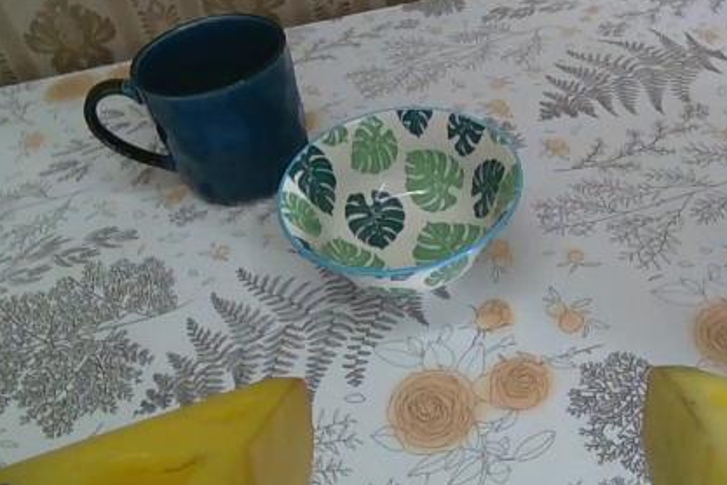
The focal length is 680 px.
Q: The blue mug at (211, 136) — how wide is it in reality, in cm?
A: I'd say 12.0 centimetres.
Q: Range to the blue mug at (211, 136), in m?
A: The blue mug at (211, 136) sits about 0.375 metres away.
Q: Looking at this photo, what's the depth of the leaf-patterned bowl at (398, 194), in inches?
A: Roughly 15.5 inches from the viewpoint.
